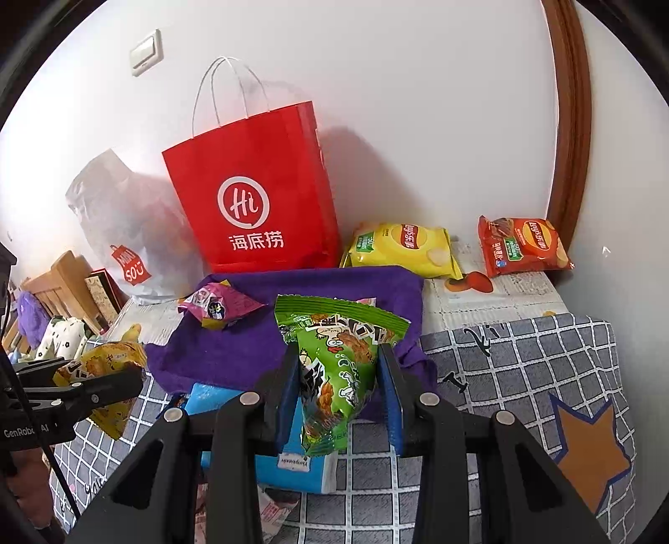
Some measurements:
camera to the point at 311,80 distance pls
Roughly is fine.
31 cm.

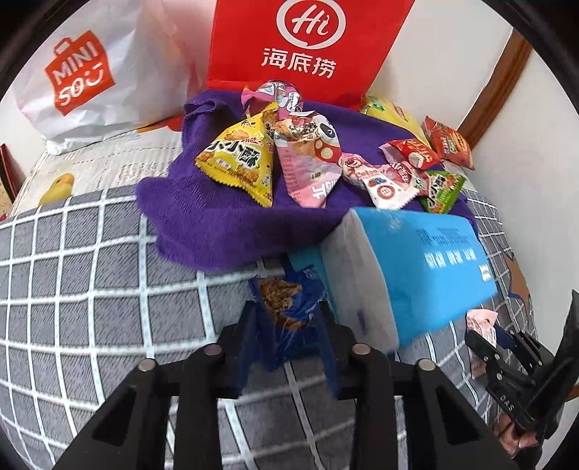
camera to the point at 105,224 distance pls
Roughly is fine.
13 cm.

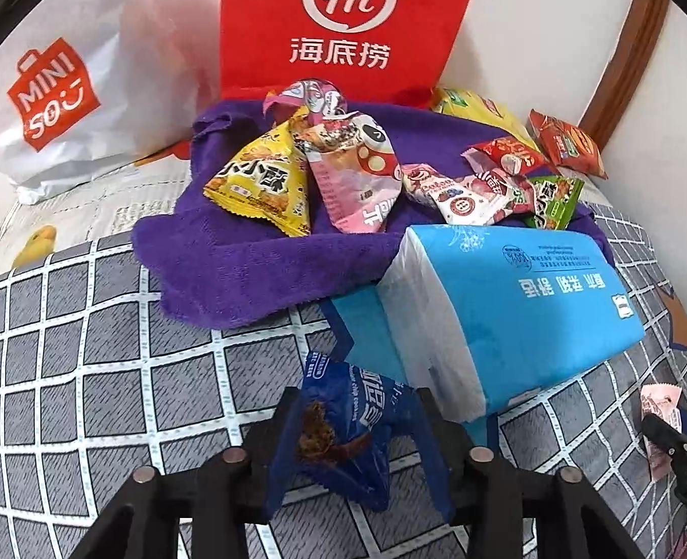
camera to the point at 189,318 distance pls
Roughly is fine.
14 cm.

